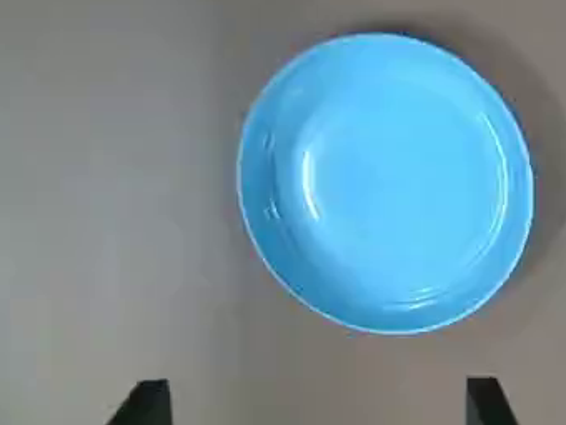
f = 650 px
1. What is the full left/right, up/down, forward/back move of the jaws toward the blue plate near (387, 174)? [inches] Return JSON. Use signs: + is right and down and forward.
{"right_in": 1.0, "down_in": -0.8, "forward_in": 10.6}
